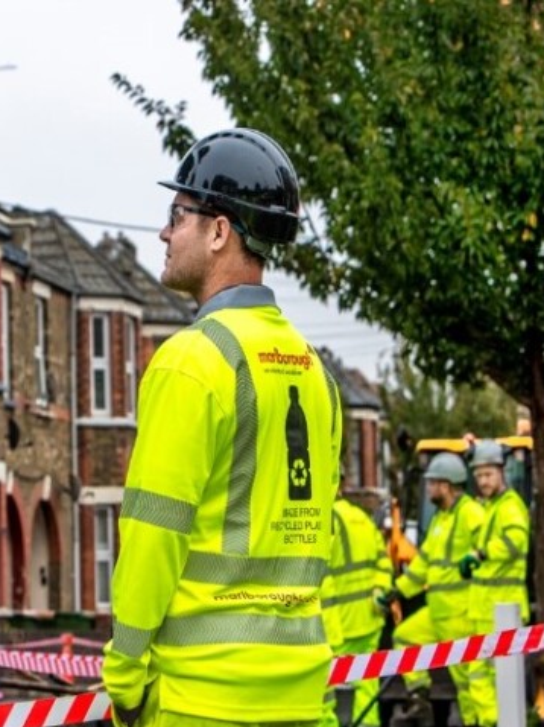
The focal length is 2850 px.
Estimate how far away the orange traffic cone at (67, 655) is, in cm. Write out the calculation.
Edge pixels: (66, 632), (67, 683)
Physical size ≈ 22.8 cm
Size in pixels = √((67 − 66)² + (683 − 632)²) = 51 px
Depth = focal length × physical size / size in pixels = 2850 × 22.8 / 51 = 1274.1 cm
